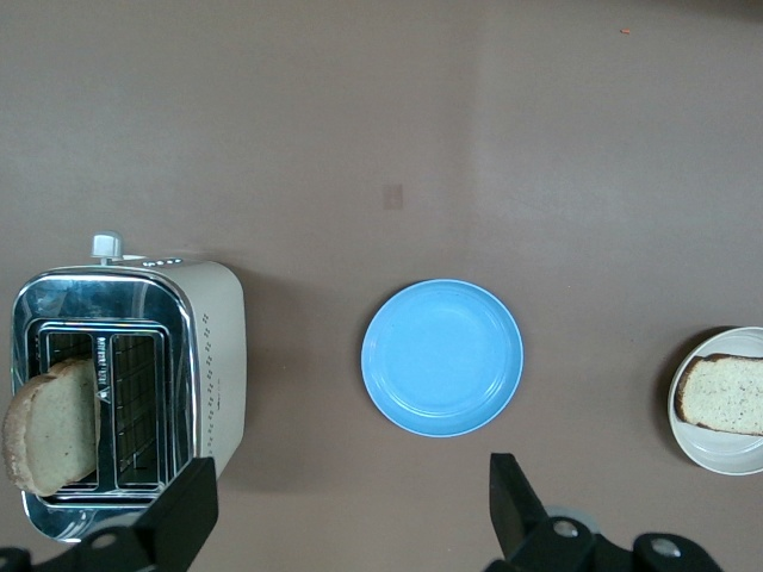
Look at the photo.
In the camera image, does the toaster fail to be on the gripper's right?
yes

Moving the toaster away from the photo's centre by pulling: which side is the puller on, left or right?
left

